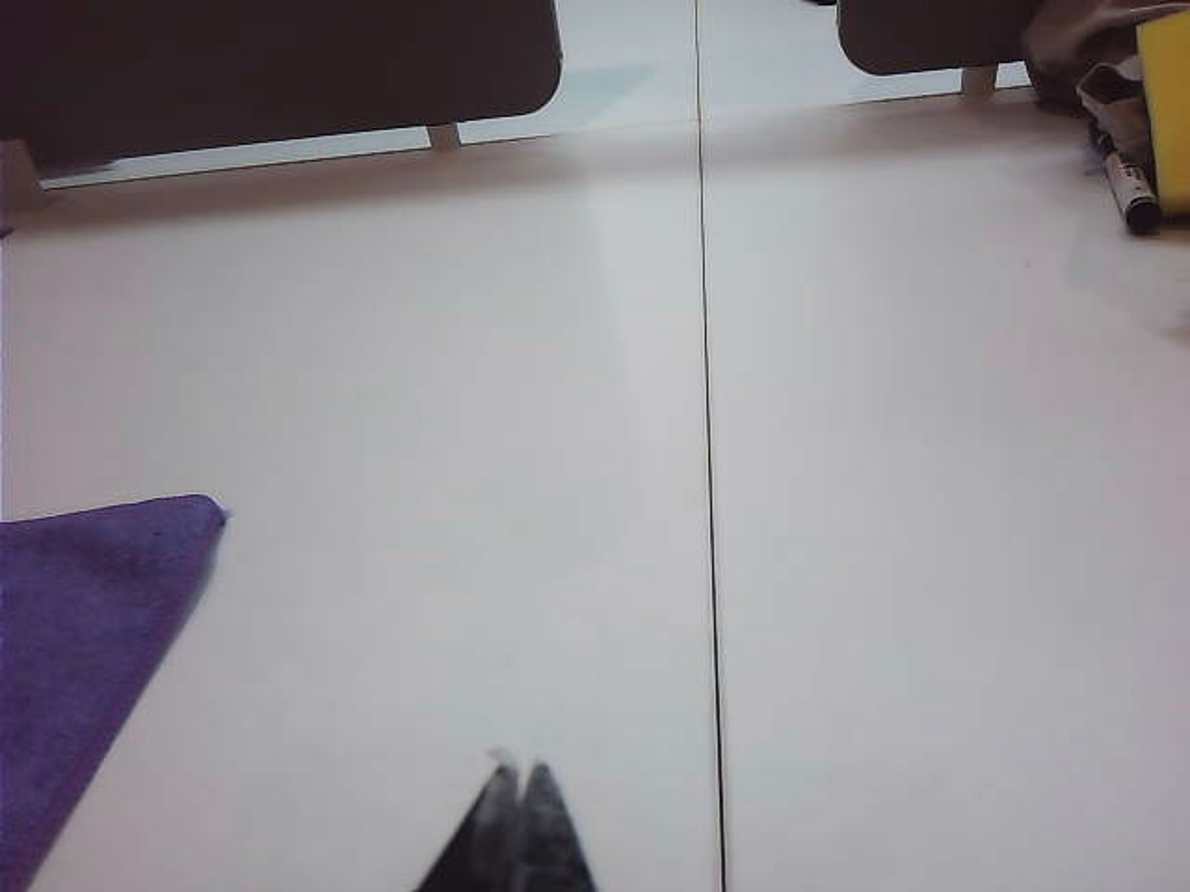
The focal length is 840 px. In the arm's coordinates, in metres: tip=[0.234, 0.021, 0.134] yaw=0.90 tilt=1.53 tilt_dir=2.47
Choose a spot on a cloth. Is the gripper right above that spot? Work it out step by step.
Cloth: at (101, 584)
Where the gripper would land: below the picture
Error right in the picture ≈ -0.192 m
Error up in the picture ≈ 0.164 m
Picture right, in the arm's axes = (cos(yaw), sin(yaw)) = (cos(0.90), sin(0.90)) = (0.622, 0.783)
Picture up, in the arm's axes = (-sin(yaw), cos(yaw)) = (-0.783, 0.622)
Move = error right × picture right + error up × picture up = -0.192 × (0.622, 0.783) + 0.164 × (-0.783, 0.622) = (-0.248, -0.048) m
Goal = tip + move = (0.234, 0.021) + (-0.248, -0.048) = (-0.014, -0.027) m
Length of the move = √((-0.248)² + (-0.048)²) = 0.253 m
Lined up (within 0.02 m)? 0.253 ≥ 0.02, so no
